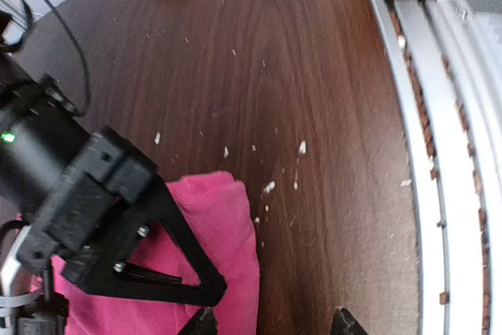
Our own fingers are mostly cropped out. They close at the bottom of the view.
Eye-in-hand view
Query: In the camera on the hand, the metal rail at 447,185 is how much up or down from the gripper center line?
Result: Up by 2.0cm
Query: Before grasping the metal rail at 447,185, should you move the gripper right?
Result: Yes
Query: how much further forward from the fingertips to the metal rail at 447,185
Result: 7.3cm
